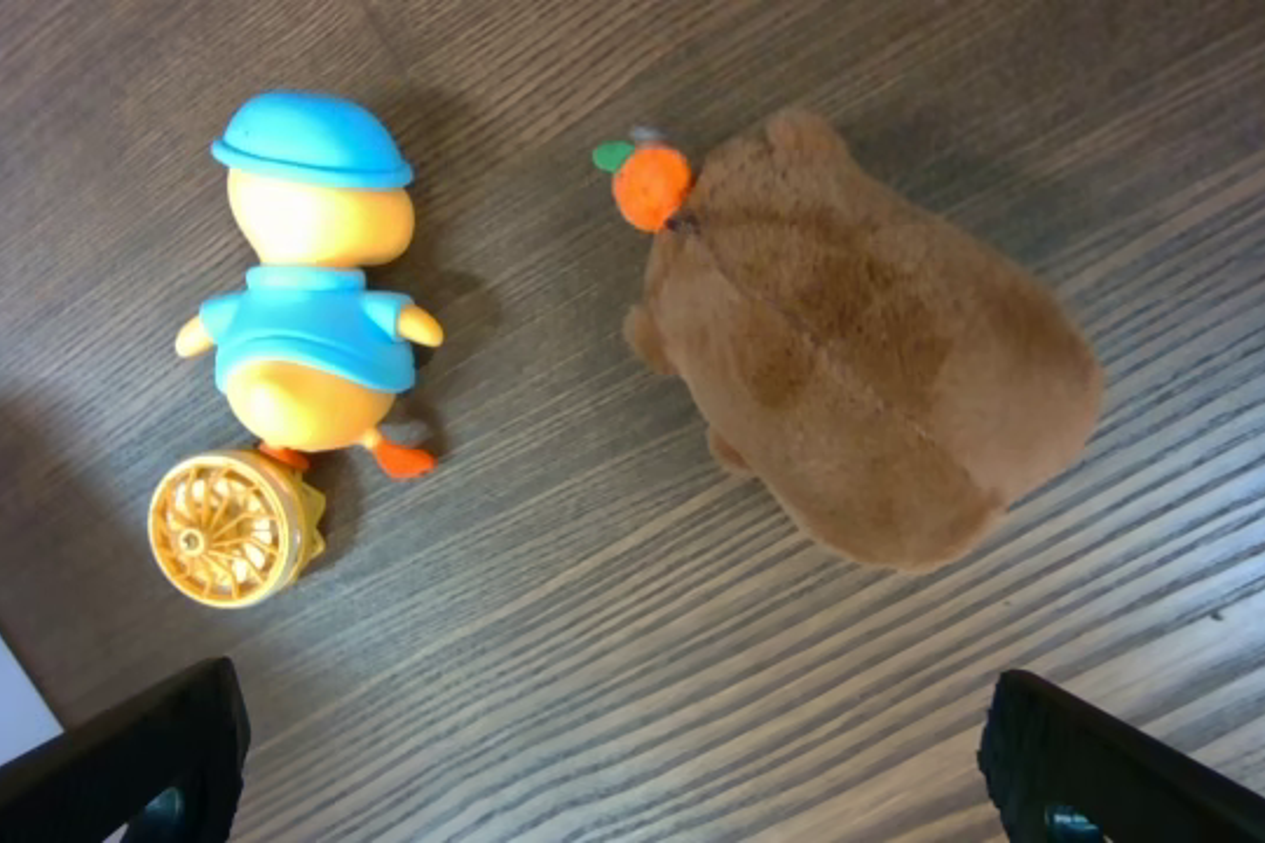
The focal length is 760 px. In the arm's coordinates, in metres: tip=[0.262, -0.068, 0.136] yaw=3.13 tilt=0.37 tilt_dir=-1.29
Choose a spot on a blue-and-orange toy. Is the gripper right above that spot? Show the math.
Blue-and-orange toy: at (310, 336)
Going straight down, the gripper lands at: (683, 495)
Offset right in the picture ≈ -0.102 m
Offset up in the picture ≈ 0.049 m
Picture right, in the arm's axes = (cos(yaw), sin(yaw)) = (cos(3.13), sin(3.13)) = (-1.000, 0.012)
Picture up, in the arm's axes = (-sin(yaw), cos(yaw)) = (-0.012, -1.000)
Move = offset right × picture right + offset up × picture up = -0.102 × (-1.000, 0.012) + 0.049 × (-0.012, -1.000) = (0.101, -0.050) m
New position = tip + move = (0.262, -0.068) + (0.101, -0.050) = (0.363, -0.118) m
Distance to move = √(0.101² + (-0.050)²) = 0.113 m
Lined up (within 0.02 m)? 0.113 ≥ 0.02, so no
